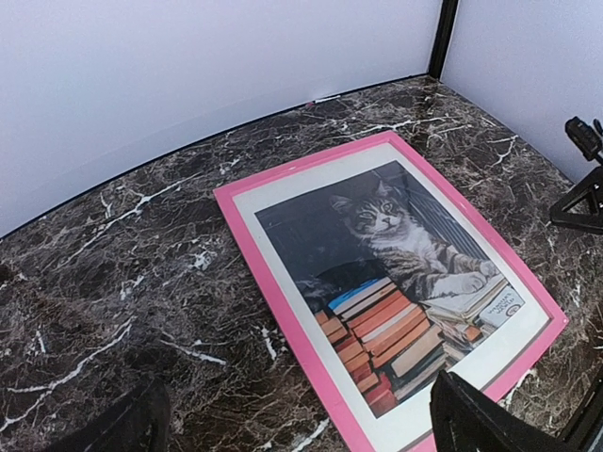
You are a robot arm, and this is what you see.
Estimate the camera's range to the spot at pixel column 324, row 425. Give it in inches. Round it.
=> It's roughly 11 in from the lens.
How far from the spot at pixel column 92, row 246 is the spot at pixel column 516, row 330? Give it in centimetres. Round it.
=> That's roughly 61 cm.
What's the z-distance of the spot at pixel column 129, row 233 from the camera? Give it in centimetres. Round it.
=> It's about 44 cm away.
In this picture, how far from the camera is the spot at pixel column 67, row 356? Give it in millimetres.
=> It's 322 mm away.
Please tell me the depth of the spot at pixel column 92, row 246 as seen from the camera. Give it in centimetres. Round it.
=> 43 cm or so.
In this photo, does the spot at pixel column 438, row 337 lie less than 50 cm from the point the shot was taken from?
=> Yes
